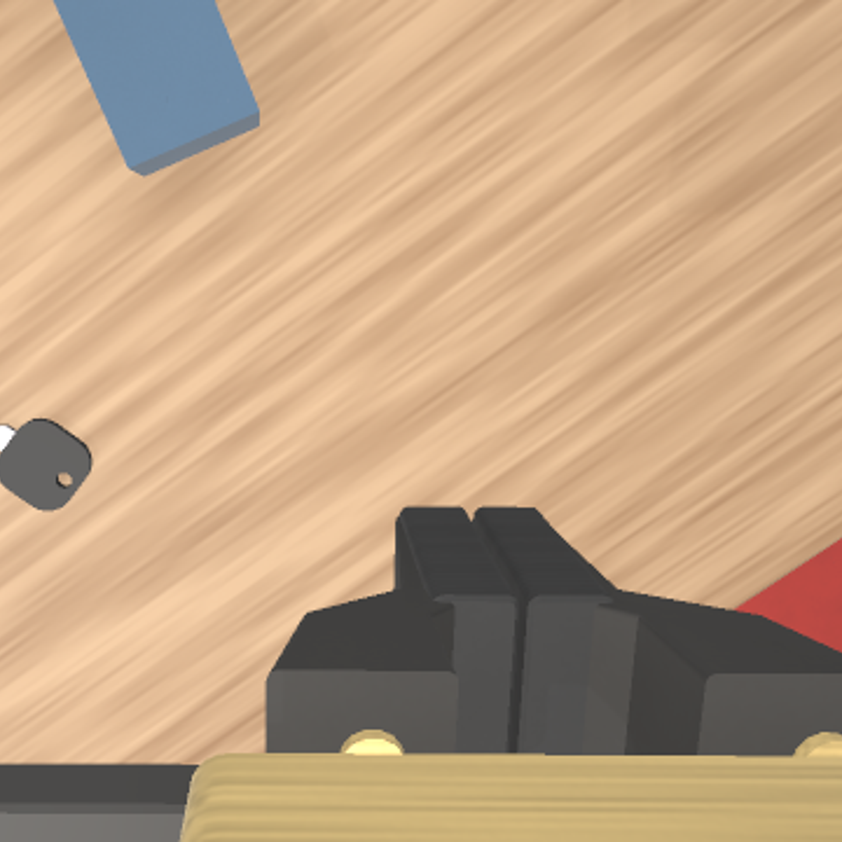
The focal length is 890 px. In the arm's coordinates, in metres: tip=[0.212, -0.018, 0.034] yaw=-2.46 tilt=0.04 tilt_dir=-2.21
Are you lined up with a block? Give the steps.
Block: pixel (162, 76)
Going straight down, the gripper lands at: (367, 423)
Gap right in the image ≈ -0.047 m
Gap up in the image ≈ 0.080 m
Image right, in the arm's axes = (cos(yaw), sin(yaw)) = (cos(-2.46), sin(-2.46)) = (-0.777, -0.630)
Image up, in the arm's axes = (-sin(yaw), cos(yaw)) = (0.630, -0.777)
Move = gap right * image right + gap up * image up = -0.047 * (-0.777, -0.630) + 0.080 * (0.630, -0.777) = (0.087, -0.033) m
Goal = tip + move = (0.212, -0.018) + (0.087, -0.033) = (0.299, -0.051) m
Length of the move = sqrt(0.087^2 + (-0.033)^2) = 0.093 m
Lined up (within 0.02 m)? 0.093 >= 0.02, so no
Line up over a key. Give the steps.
Key: pixel (24, 452)
Going straight down, the gripper lands at: (367, 423)
Gap right in the image ≈ -0.088 m
Gap up in the image ≈ -0.006 m
Image right, in the arm's axes = (cos(yaw), sin(yaw)) = (cos(-2.46), sin(-2.46)) = (-0.777, -0.630)
Image up, in the arm's axes = (-sin(yaw), cos(yaw)) = (0.630, -0.777)
Move = gap right * image right + gap up * image up = -0.088 * (-0.777, -0.630) + (-0.006) * (0.630, -0.777) = (0.065, 0.060) m
Goal = tip + move = (0.212, -0.018) + (0.065, 0.060) = (0.277, 0.042) m
Length of the move = sqrt(0.065^2 + 0.060^2) = 0.088 m
Lined up before moving (within 0.02 m)? 0.088 >= 0.02, so no
